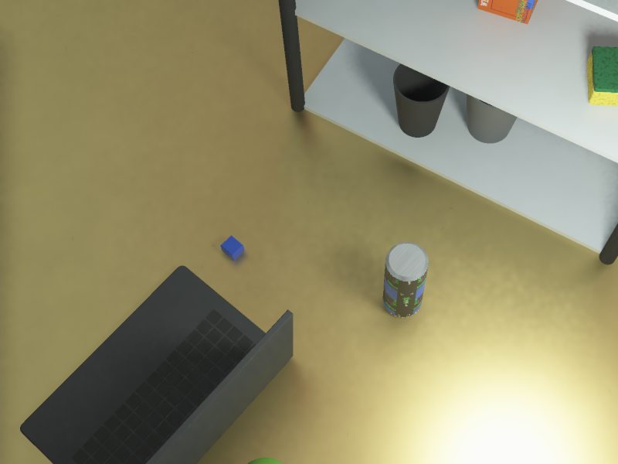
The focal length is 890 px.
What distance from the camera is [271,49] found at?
1.412 m

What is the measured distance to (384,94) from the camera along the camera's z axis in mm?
1354

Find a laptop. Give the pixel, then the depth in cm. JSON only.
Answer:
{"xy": [162, 381], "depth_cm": 117.0}

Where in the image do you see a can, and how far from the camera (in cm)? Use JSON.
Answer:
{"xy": [405, 278], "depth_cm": 108.7}

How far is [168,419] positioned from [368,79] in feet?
1.940

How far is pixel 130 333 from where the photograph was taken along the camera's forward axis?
3.942 feet

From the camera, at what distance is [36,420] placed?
45.50 inches

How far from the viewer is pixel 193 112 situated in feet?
4.485

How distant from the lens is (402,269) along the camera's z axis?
109.0 cm

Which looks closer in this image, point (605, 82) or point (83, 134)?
point (605, 82)

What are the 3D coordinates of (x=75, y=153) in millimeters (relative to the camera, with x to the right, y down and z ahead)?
(-353, -118, 1345)

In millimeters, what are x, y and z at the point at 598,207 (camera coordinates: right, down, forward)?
(407, -34, 1253)

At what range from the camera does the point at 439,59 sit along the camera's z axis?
111.1cm

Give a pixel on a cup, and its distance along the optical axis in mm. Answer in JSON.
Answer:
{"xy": [421, 90], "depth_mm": 1308}

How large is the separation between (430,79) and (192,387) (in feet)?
1.792

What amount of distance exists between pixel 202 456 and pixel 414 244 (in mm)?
379

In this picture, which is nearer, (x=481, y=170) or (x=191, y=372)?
(x=191, y=372)

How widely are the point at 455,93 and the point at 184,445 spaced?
67.4cm

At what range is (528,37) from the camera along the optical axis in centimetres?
111.9

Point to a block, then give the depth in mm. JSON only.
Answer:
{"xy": [232, 247], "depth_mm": 1242}

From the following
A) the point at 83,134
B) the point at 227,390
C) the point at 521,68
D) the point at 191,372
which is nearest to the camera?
the point at 227,390
